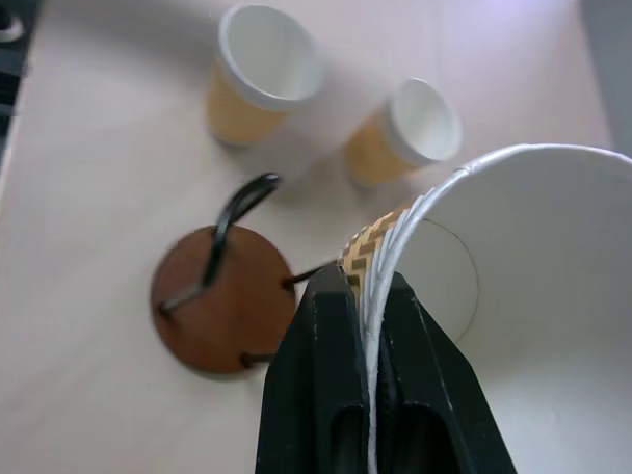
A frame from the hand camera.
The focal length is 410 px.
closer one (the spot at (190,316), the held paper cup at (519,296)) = held paper cup at (519,296)
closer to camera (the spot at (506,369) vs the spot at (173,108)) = spot at (506,369)
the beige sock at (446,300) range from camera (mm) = not in the image
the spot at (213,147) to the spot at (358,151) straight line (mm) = 124
